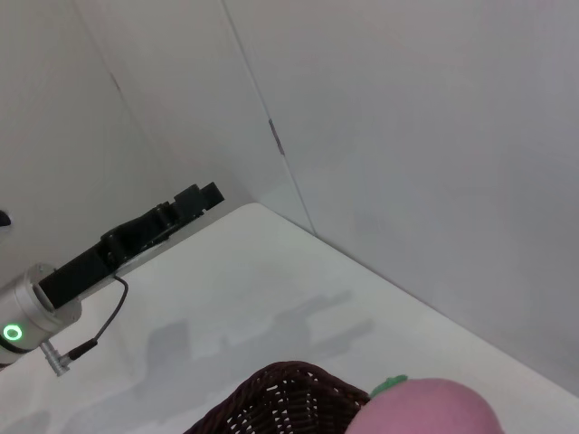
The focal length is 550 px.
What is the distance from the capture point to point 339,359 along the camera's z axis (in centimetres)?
56.3

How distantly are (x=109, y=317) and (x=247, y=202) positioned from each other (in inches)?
11.37

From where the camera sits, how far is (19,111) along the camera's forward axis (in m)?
1.020

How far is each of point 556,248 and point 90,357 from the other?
58.6cm

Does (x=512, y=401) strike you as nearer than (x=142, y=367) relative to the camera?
Yes

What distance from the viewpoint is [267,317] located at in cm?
66.0

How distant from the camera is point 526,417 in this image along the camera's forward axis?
452mm

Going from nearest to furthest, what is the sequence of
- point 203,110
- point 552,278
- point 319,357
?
1. point 552,278
2. point 319,357
3. point 203,110

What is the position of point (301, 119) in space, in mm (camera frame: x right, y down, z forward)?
(6, -105, 584)

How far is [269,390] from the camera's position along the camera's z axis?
47.0 cm

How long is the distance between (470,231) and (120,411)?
42.9 cm

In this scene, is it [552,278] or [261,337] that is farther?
[261,337]

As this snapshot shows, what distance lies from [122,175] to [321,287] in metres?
0.681

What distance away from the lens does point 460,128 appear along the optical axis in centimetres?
37.5

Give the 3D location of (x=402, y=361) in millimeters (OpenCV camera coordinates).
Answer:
(105, 141, 543)

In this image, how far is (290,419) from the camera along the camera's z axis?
46.8cm

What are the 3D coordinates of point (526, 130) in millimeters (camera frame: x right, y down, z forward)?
(137, -52, 327)

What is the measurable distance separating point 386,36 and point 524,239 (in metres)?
0.171

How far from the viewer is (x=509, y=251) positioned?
1.343 ft

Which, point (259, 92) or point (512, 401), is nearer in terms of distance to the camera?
point (512, 401)

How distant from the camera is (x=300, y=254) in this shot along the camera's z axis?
29.46 inches

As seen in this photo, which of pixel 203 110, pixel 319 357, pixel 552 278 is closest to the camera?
pixel 552 278

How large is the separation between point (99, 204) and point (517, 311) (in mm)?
949
